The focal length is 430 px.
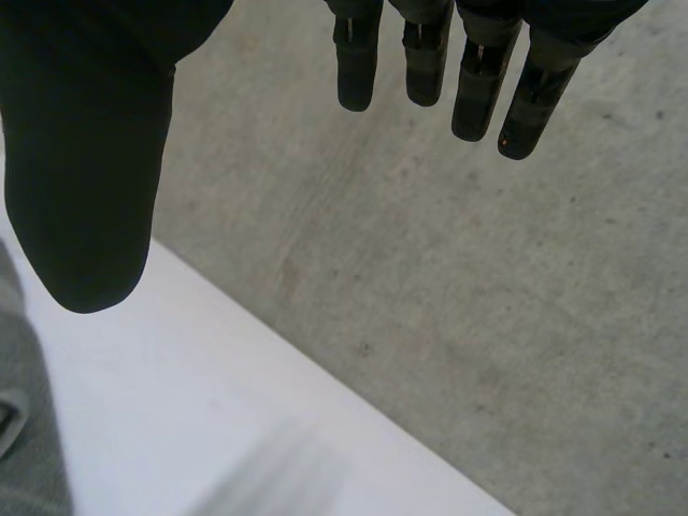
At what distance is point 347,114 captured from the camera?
69.9 cm

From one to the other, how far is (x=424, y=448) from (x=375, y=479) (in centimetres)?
16.3

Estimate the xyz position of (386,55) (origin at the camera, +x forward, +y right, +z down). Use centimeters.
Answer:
(67.3, 7.4, -31.8)

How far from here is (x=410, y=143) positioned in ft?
2.204

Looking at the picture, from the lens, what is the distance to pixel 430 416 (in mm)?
685

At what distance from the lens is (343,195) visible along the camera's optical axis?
0.709m

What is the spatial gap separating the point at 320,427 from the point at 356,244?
289 millimetres

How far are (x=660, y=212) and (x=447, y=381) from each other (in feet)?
1.268

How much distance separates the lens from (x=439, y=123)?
65.6cm

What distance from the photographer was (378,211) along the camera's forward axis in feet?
2.273

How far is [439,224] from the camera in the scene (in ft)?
2.183

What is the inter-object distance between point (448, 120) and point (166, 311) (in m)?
0.515

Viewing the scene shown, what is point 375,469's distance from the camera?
563mm

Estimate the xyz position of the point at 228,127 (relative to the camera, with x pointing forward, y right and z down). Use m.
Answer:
(0.766, -0.203, -0.230)

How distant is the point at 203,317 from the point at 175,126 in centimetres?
38.1

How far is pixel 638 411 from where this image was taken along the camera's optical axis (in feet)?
1.957

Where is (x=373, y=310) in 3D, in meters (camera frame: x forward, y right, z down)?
(0.705, 0.055, 0.092)

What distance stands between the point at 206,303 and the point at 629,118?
690 millimetres
